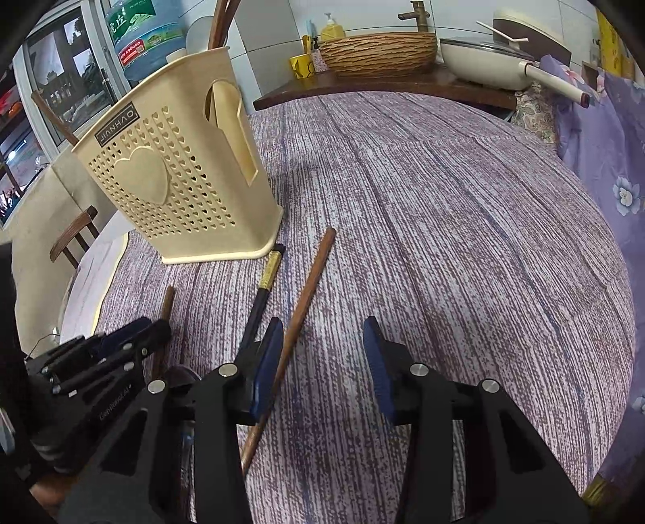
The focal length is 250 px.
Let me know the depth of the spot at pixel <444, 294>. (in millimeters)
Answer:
138 millimeters
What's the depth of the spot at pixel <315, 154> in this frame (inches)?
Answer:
11.0 inches
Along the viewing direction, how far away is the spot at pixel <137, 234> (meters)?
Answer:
0.275 meters
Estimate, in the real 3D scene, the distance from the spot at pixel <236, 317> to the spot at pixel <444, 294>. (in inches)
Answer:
5.4 inches
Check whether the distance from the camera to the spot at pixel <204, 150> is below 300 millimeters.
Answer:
yes
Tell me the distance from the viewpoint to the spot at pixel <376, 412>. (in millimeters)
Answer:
106 millimeters
